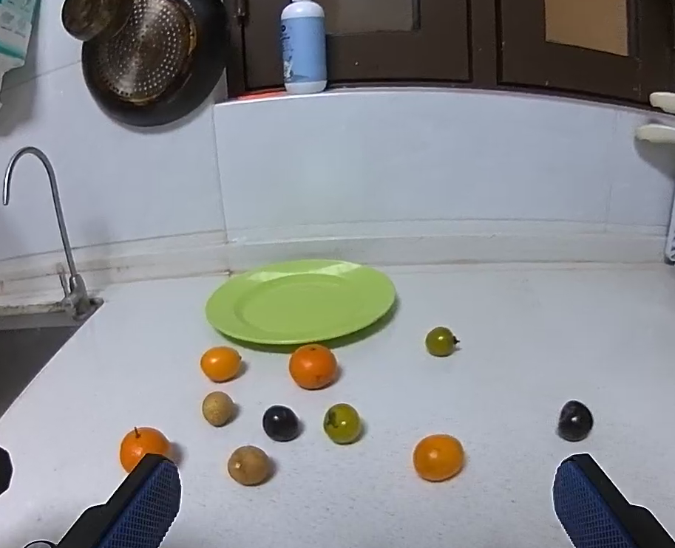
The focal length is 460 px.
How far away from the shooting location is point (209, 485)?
28.5 centimetres

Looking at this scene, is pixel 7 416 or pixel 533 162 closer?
pixel 7 416

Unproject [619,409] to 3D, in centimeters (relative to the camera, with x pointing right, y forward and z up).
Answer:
(23.9, 32.1, -11.1)

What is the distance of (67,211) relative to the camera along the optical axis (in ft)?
2.12

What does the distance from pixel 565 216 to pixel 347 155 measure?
1.109 ft

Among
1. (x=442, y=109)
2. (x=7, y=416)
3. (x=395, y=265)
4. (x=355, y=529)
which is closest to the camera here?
(x=355, y=529)

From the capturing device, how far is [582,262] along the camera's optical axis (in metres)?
0.64

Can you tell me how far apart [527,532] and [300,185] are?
0.52m

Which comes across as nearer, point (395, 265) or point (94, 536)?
point (94, 536)

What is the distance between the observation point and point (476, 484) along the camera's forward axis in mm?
271

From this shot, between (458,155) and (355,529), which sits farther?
(458,155)

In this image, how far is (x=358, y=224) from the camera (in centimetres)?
64.8

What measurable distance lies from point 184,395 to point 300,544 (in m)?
0.20

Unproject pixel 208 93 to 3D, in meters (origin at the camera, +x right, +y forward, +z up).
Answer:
(-0.177, 0.570, 0.248)

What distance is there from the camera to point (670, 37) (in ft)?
1.81

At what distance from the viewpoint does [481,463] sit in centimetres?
28.8

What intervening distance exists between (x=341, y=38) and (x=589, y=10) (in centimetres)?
40.7

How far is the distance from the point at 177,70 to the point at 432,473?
544 millimetres

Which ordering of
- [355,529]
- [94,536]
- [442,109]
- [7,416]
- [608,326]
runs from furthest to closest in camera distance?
[442,109], [608,326], [7,416], [355,529], [94,536]

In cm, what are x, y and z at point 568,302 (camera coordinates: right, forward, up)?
(28.5, 51.2, -3.1)

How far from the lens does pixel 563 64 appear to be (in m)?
0.60

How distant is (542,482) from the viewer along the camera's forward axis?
0.866ft

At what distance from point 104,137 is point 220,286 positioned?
306 mm
